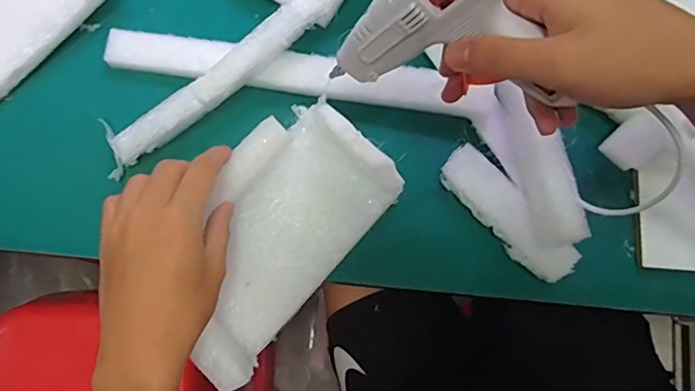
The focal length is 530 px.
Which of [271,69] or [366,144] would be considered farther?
[271,69]

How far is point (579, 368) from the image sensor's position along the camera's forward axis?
0.55 m

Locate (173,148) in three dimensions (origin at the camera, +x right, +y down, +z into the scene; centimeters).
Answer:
(-14.4, -3.9, 44.1)

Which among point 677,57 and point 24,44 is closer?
point 677,57

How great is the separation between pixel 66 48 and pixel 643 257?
51.5cm

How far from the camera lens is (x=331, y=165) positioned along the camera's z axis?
419mm

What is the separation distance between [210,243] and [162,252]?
42 mm

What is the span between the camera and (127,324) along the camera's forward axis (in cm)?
28.9

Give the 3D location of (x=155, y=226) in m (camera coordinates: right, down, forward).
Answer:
(-0.108, 0.017, 0.299)

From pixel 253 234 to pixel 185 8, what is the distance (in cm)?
22.2

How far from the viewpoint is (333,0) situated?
17.43 inches

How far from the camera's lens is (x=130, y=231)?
0.989ft

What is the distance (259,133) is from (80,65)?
20.4 centimetres

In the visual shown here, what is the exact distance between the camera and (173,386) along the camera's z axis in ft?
0.97

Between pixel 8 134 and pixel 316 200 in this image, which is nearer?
pixel 316 200

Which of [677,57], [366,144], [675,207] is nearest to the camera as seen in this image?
[677,57]

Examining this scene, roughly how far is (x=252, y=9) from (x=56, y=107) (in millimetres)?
193

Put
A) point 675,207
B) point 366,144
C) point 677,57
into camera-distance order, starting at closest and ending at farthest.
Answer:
point 677,57
point 366,144
point 675,207

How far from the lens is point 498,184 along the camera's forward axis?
0.42 meters

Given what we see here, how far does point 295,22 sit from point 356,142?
0.11 meters

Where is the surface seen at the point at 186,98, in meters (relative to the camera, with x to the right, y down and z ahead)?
(-0.126, -0.076, 0.416)

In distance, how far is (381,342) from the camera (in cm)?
60.2

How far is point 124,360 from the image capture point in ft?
0.94
